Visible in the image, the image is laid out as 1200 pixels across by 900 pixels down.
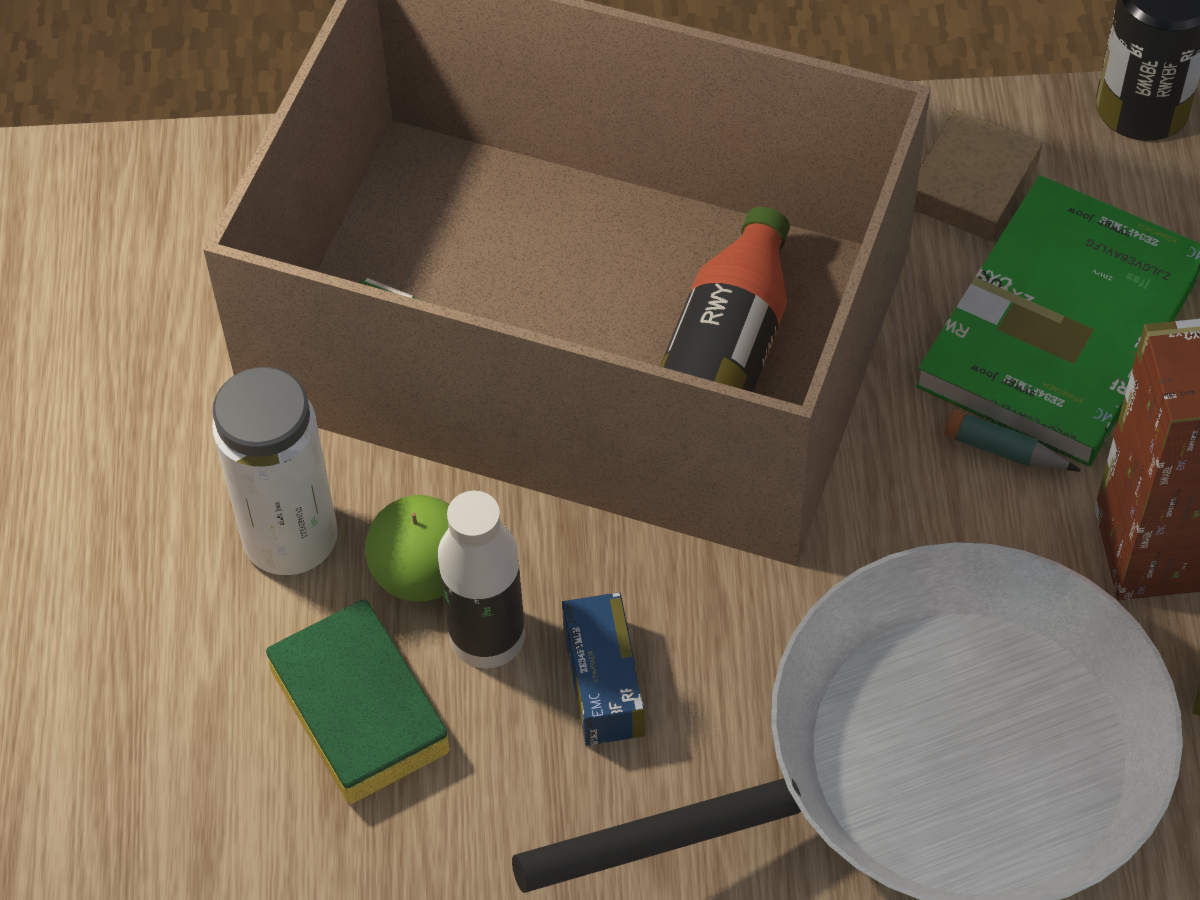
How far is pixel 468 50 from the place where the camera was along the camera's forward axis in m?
1.748

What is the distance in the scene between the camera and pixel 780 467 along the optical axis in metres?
1.557

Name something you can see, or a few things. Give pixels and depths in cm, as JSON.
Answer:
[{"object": "sponge", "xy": [358, 701], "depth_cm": 156.9}, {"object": "marker", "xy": [1003, 442], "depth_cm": 167.2}]

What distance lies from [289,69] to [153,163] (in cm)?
114.4

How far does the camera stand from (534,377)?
1.567 m

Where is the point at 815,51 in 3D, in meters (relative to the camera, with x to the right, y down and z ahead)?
(0.242, -0.448, 2.950)

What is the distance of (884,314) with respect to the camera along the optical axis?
173.8 cm

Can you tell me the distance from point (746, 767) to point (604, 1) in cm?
159.0

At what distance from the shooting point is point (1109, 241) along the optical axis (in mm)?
1750

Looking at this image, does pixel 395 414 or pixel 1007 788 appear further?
pixel 395 414

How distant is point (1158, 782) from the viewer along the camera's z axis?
1.524 m

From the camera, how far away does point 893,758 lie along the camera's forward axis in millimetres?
1569

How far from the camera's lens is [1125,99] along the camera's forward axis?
5.881 feet

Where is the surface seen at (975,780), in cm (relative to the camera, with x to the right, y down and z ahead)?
(22.3, 19.7, 156.0)

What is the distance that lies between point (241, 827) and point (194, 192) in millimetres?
483

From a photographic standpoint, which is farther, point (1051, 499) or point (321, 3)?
point (321, 3)

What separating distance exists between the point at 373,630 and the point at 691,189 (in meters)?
0.402

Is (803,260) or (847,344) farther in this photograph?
(803,260)
